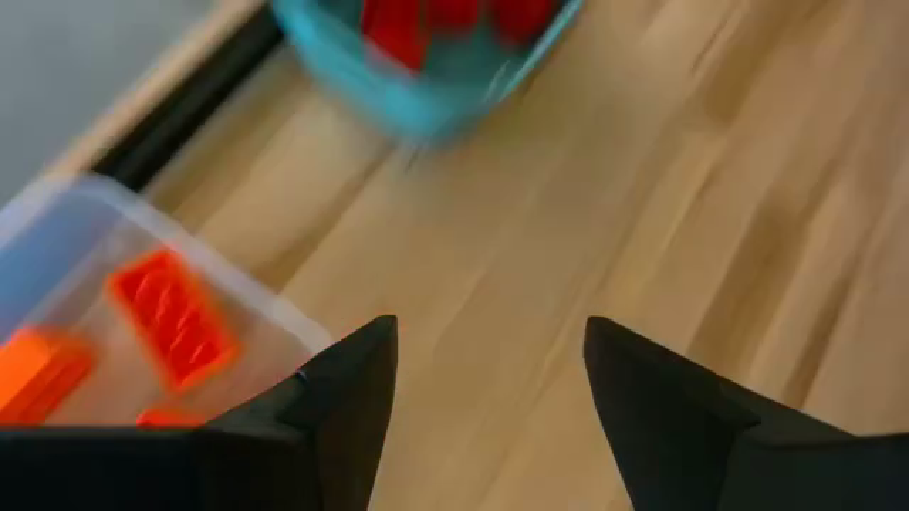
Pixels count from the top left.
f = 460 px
Horizontally speaking, does the orange square block at (46, 359) need to move left or right to be in the middle of the image?
Right

If the red block at (159, 295) marks the destination, how far should the orange square block at (46, 359) travel left/right, up/down and forward/back as the camera sees it? Give it in centimeters.
4.3 cm right, 2.8 cm up, 1.4 cm forward

